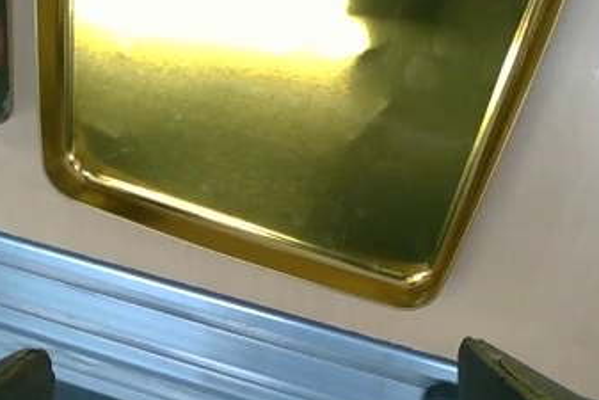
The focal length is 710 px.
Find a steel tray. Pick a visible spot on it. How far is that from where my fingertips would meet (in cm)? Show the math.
Where the fingertips would meet: pixel (252, 361), depth ≈ 14.9 cm
Steel tray: pixel (292, 29), depth ≈ 24.8 cm
Ahead = object depth − fingertip depth = 24.8 − 14.9 = 9.9 cm
Right of the fingertips ≈ 1.1 cm
Down from the fingertips ≈ -10.4 cm
Straight-line distance = √(ahead² + right² + down²) = √(9.9² + 1.1² + (-10.4)²) = 14.4 cm
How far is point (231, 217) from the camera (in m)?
0.299
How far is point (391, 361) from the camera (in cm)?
32.0
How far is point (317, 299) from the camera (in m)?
0.313
